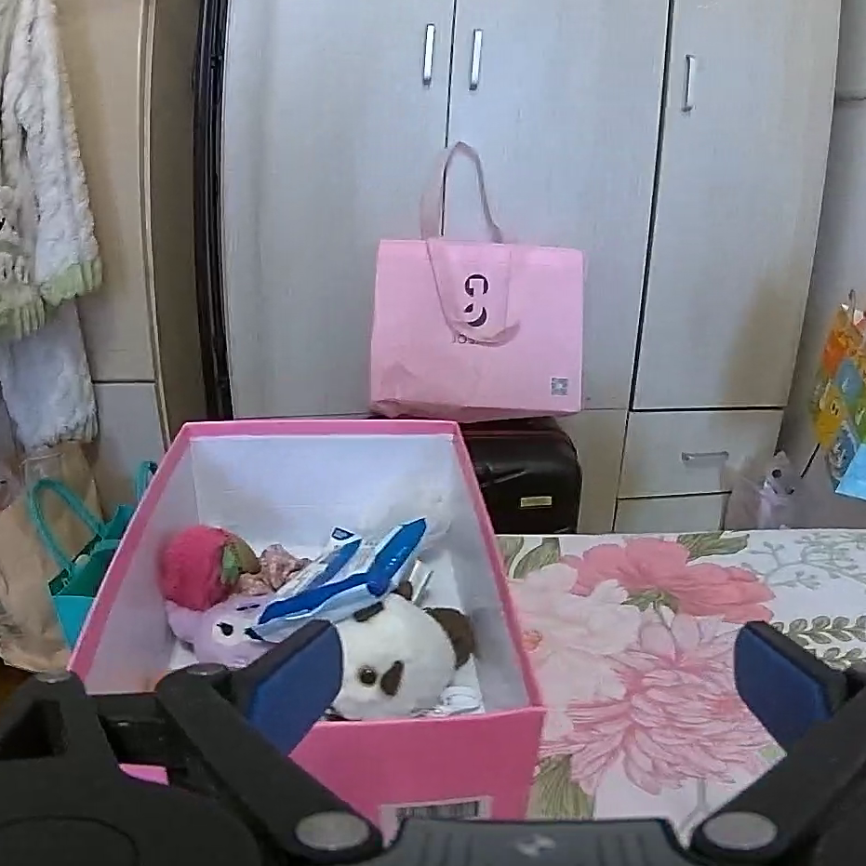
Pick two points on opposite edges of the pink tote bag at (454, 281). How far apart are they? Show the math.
Actual size ~ 30.6 cm
Edge pixels: (376, 280), (583, 284)
Size in the image = sqrt((583 - 376)**2 + (284 - 280)**2) = 207 px
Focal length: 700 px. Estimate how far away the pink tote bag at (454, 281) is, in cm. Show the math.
Depth = focal length * actual size / size in the image = 700 * 30.6 / 207 = 103.5 cm
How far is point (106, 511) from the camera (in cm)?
120.9
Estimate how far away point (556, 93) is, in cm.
96.8
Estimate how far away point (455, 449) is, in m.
0.489
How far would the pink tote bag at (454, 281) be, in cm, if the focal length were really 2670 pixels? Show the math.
Depth = focal length * actual size / size in the image = 2670 * 30.6 / 207 = 394.7 cm
